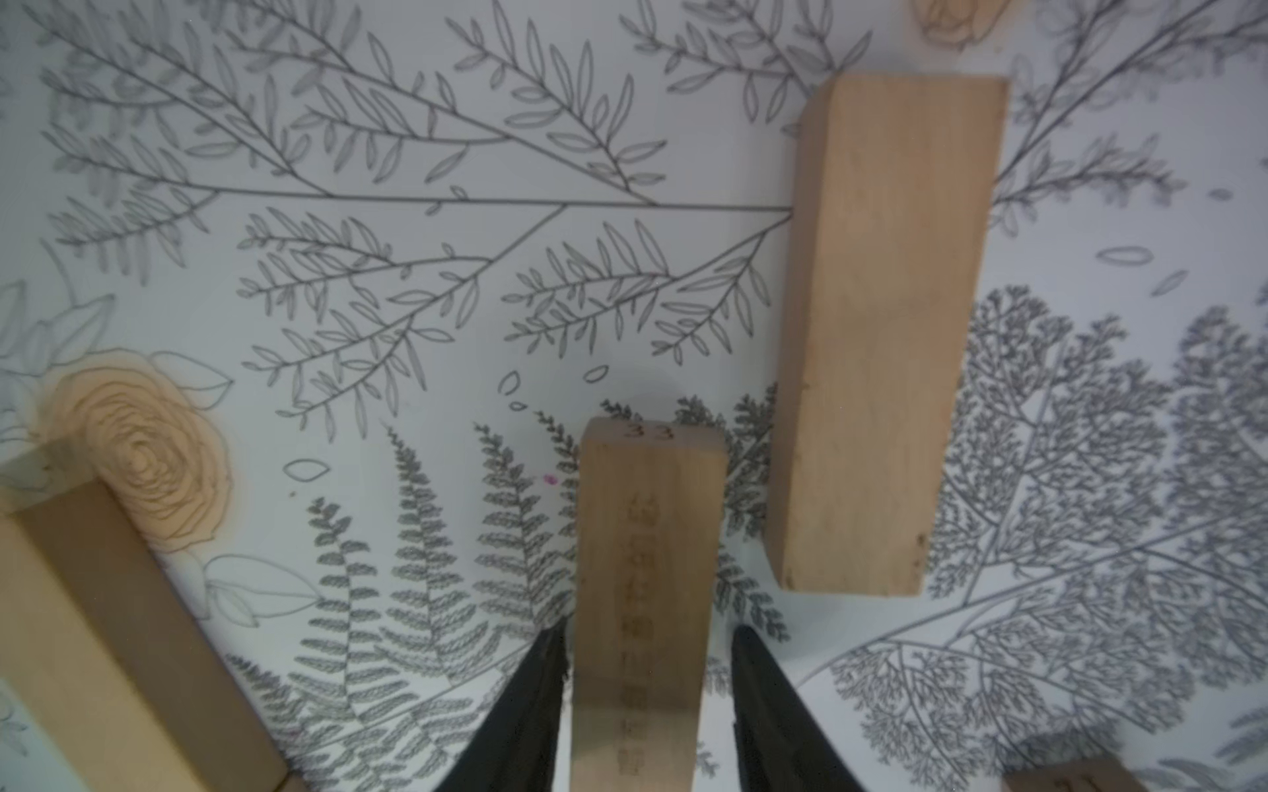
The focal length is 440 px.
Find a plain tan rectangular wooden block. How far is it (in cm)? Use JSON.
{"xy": [654, 468], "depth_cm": 7.6}
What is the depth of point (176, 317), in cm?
8.7
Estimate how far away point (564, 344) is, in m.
0.09
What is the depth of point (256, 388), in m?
0.09
